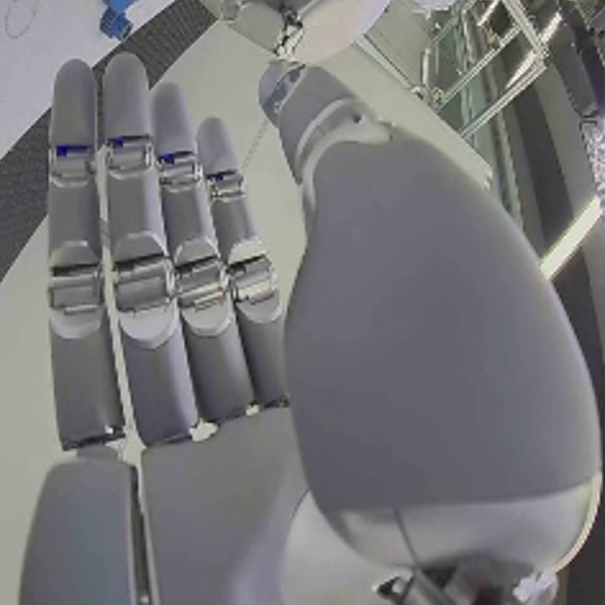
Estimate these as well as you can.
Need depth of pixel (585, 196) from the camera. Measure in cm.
192.5 centimeters
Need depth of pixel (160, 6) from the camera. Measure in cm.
30.2 centimeters
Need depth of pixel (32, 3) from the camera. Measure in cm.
13.1 centimeters
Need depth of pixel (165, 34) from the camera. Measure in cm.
36.6 centimeters
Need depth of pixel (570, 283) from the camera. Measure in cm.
206.0 centimeters
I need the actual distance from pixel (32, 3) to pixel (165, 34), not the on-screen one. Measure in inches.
10.8 inches
